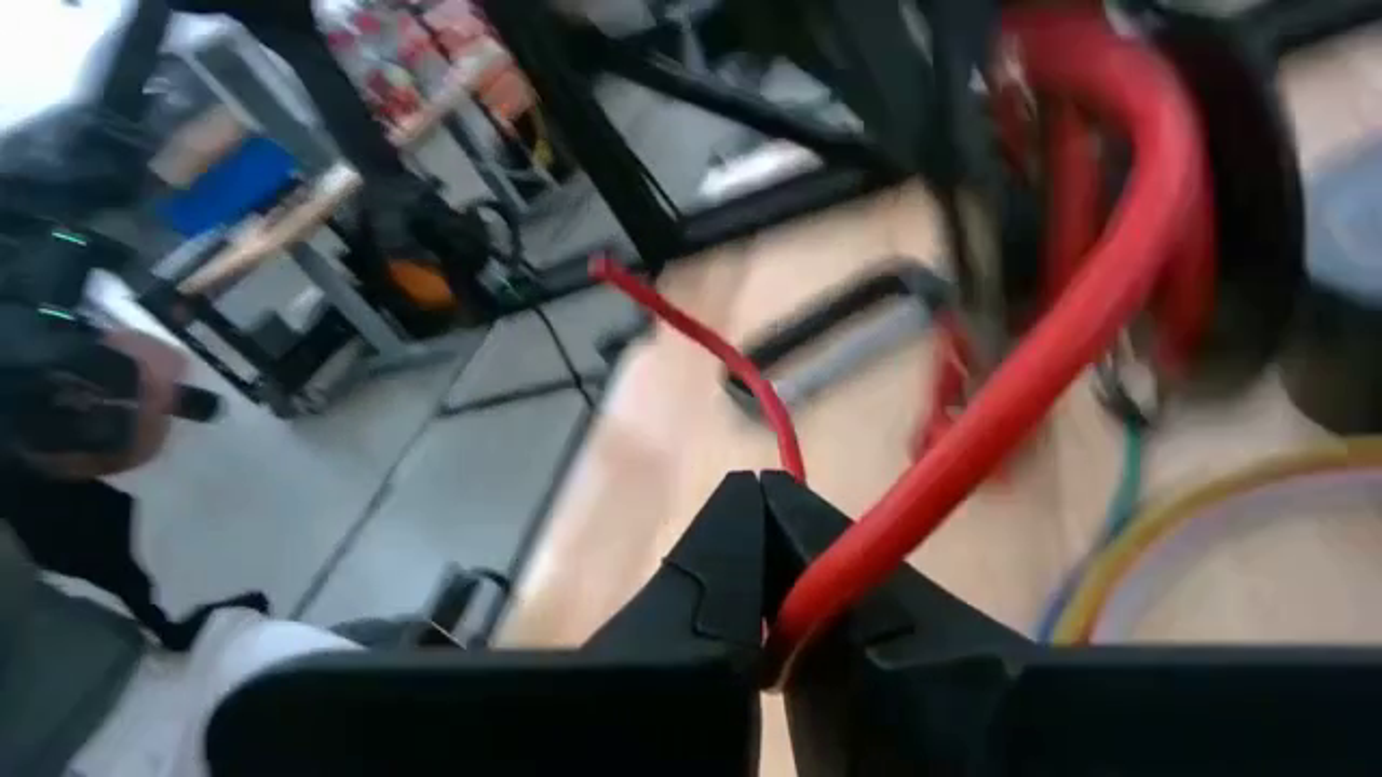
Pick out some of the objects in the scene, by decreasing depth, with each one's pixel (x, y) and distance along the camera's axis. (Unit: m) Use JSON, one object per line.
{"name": "cardboard box", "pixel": [197, 145], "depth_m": 2.953}
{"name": "wooden workbench", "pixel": [666, 434], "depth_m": 0.477}
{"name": "yellow cable", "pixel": [1108, 570], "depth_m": 0.258}

